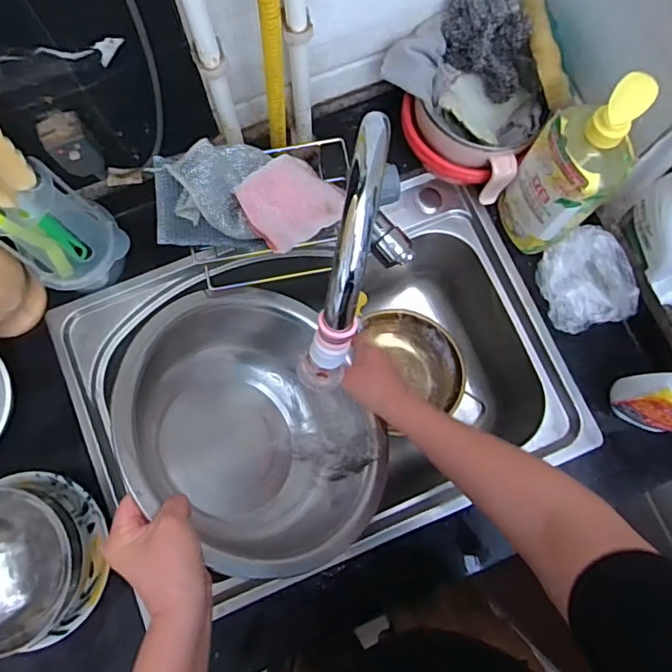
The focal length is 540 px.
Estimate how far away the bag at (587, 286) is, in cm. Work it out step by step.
Edge pixels: (583, 225), (618, 322)
Actual span: about 13.0 cm
Span in the image = sqrt((618 - 583)^2 + (322 - 225)^2) = 103 px
Distance from the camera = focal length * actual span / span in the image = 540 * 13.0 / 103 = 68.2 cm
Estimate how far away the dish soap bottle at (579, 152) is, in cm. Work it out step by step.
Edge pixels: (652, 76), (512, 243)
Actual span: about 23.6 cm
Span in the image = sqrt((652 - 512)^2 + (243 - 76)^2) = 218 px
Distance from the camera = focal length * actual span / span in the image = 540 * 23.6 / 218 = 58.5 cm
